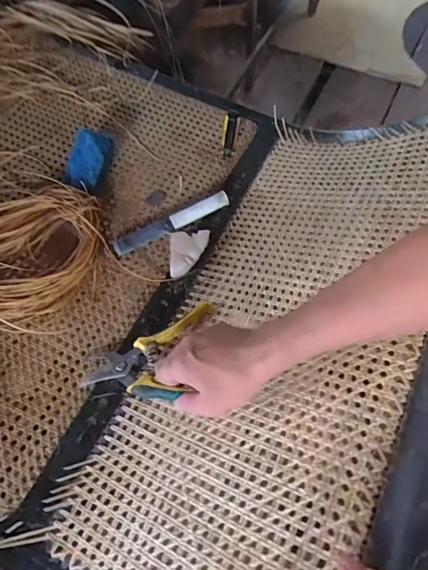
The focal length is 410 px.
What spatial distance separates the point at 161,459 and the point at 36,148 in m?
0.536

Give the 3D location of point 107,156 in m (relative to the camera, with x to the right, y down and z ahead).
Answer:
(-0.164, -0.198, 0.636)

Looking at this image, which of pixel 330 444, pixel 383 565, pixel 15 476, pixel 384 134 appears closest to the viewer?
pixel 383 565

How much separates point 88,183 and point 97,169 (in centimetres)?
2.5

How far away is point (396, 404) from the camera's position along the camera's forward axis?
392 millimetres

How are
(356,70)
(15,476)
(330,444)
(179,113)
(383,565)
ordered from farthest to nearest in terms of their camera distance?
(356,70)
(179,113)
(15,476)
(330,444)
(383,565)

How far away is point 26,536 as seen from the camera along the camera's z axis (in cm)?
45.1

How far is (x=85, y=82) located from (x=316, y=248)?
539mm

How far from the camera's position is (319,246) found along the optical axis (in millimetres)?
544

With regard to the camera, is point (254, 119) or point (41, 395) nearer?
point (41, 395)

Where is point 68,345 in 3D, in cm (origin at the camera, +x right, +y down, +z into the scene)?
(-19.3, 8.1, 54.6)

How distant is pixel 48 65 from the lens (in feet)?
2.521

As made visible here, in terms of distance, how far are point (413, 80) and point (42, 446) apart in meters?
1.898

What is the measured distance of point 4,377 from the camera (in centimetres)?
52.6

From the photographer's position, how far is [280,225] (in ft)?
1.957

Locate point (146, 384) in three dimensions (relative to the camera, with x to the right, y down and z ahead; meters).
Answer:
(-0.079, 0.116, 0.481)

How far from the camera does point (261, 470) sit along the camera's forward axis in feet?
1.337

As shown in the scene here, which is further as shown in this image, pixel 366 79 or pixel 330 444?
pixel 366 79

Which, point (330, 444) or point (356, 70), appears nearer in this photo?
point (330, 444)

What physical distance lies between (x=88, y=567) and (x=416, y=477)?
341 millimetres

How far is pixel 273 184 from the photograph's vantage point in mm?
654

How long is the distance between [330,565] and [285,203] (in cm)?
44.9

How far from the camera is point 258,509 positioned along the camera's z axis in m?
0.388
